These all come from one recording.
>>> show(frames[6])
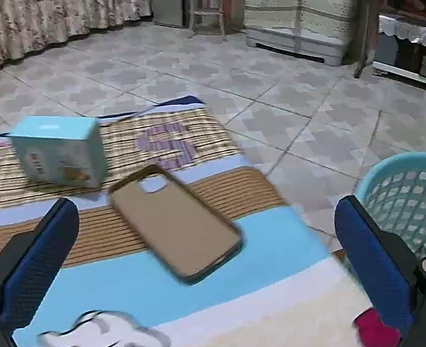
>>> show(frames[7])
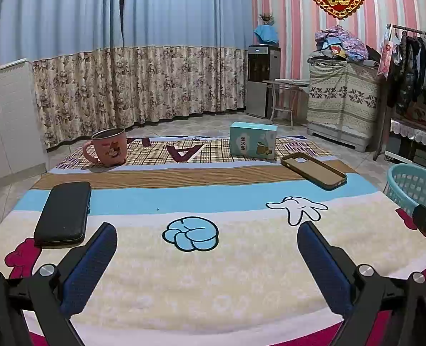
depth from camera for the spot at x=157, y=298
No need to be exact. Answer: 189 mm
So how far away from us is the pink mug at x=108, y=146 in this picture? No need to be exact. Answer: 430 mm
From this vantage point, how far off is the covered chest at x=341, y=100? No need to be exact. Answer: 1874 mm
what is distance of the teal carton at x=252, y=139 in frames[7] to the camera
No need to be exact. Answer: 501 mm
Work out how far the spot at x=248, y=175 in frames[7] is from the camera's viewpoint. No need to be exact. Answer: 433 mm
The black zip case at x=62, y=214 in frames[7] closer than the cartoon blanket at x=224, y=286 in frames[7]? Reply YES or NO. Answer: NO
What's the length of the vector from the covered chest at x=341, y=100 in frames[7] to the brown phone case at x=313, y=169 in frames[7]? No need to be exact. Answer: 1939 mm
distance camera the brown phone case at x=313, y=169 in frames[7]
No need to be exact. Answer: 443 mm
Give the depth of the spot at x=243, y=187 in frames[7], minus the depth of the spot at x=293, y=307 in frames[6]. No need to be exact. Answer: 150 mm
